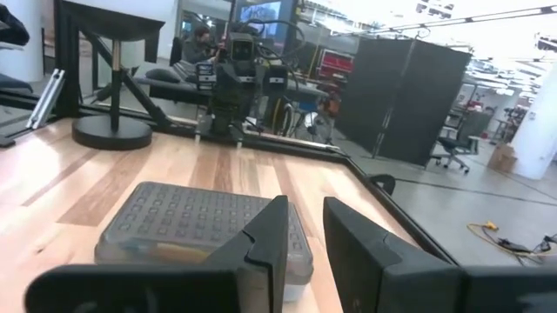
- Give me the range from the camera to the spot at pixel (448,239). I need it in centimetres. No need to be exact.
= 245
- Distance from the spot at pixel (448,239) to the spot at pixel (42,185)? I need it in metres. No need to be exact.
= 2.82
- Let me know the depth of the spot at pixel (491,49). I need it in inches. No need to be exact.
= 177
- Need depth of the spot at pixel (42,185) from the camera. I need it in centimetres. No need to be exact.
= 40
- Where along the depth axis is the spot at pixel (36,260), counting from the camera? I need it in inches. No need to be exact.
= 11
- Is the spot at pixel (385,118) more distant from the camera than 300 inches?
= no
